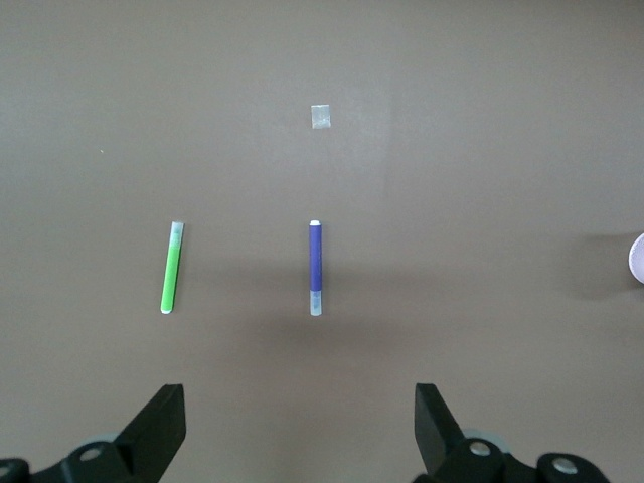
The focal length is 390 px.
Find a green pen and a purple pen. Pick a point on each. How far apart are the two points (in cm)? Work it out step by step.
Green pen: pixel (173, 269), depth ~ 54.6 cm
Purple pen: pixel (315, 269), depth ~ 53.6 cm
Offset in the image plane ~ 19.9 cm
Depth offset = 54.6 - 53.6 = 1.0 cm
Straight-line distance = sqrt(offset in the image plane**2 + depth offset**2) = sqrt(19.9**2 + 1.0**2) = 19.9 cm
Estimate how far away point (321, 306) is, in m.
0.55
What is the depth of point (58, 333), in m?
0.57
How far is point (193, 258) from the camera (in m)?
0.55
